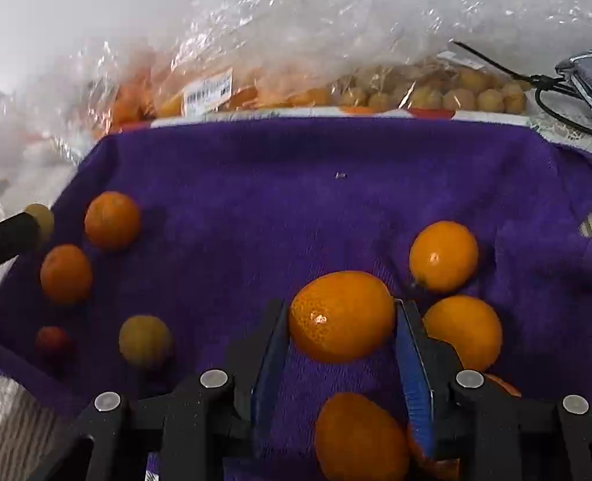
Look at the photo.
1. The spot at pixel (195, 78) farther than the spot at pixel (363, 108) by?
2.8 in
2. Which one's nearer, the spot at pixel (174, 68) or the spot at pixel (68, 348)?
The spot at pixel (68, 348)
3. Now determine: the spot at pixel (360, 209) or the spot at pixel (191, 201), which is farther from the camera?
The spot at pixel (191, 201)
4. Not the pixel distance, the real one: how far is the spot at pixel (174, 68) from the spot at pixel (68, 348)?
9.9 in
